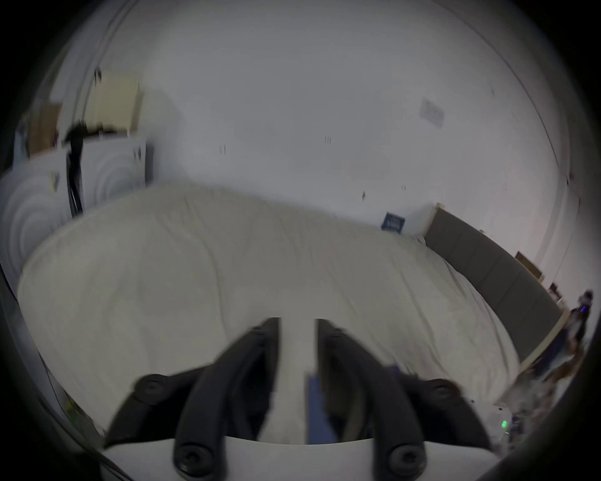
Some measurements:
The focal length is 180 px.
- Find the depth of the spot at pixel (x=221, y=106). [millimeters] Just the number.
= 848
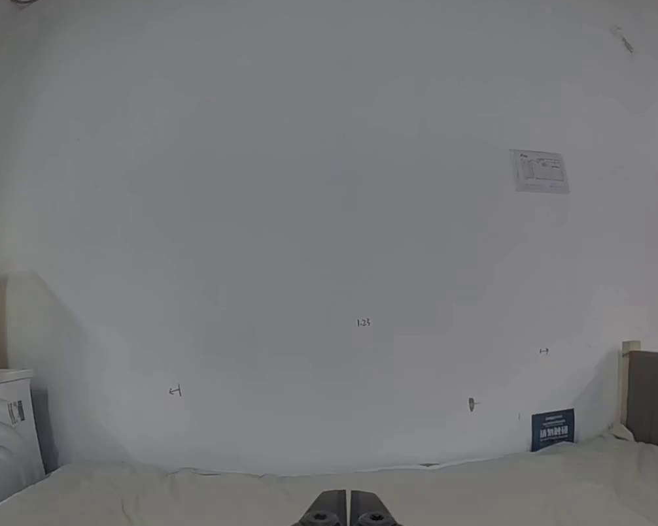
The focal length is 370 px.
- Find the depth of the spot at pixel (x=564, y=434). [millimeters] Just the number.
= 1013
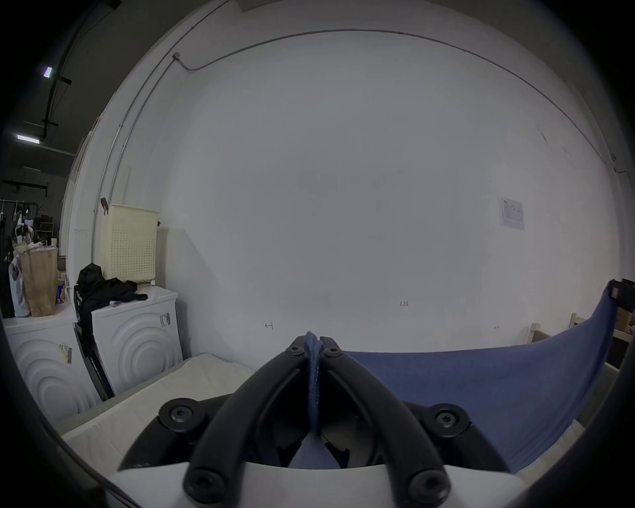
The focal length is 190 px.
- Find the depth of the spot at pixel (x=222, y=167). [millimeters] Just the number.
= 966
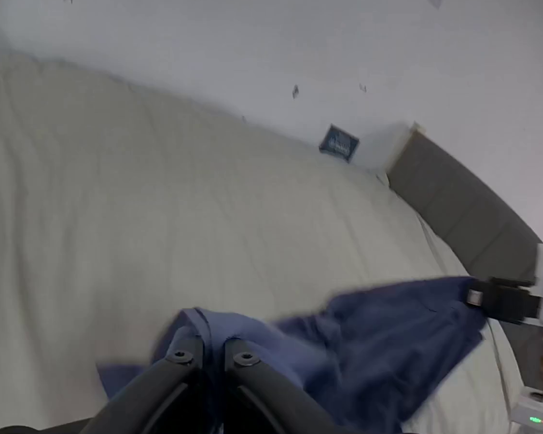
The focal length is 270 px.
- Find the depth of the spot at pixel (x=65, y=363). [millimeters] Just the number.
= 169
